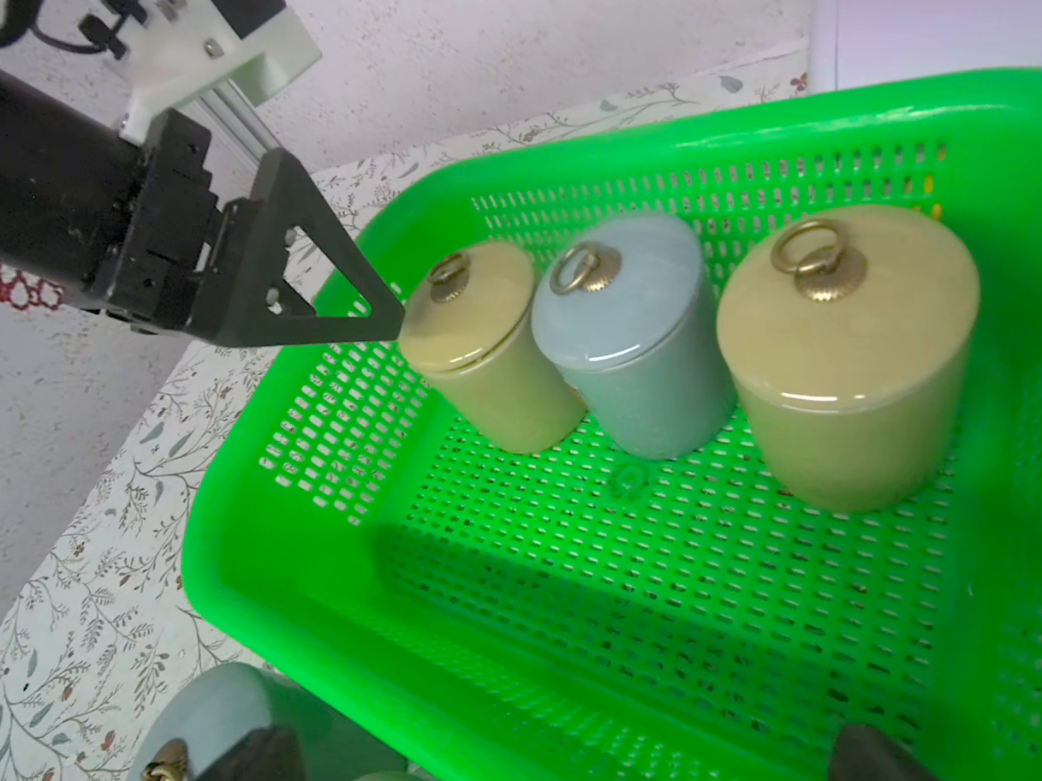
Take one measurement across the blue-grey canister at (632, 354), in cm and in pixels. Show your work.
Real size ≈ 10.8 cm
Opposite edges: (599, 224), (660, 458)
Size in the image = √((660 - 599)² + (458 - 224)²) = 242 px
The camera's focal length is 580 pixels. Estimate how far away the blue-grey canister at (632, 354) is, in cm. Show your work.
Distance = focal length × real size / size in the image = 580 × 10.8 / 242 = 25.9 cm
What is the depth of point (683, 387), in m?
0.251
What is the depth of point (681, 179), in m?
0.276
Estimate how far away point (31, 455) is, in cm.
59.4
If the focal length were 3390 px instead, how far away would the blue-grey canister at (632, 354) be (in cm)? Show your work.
Distance = focal length × real size / size in the image = 3390 × 10.8 / 242 = 151.3 cm
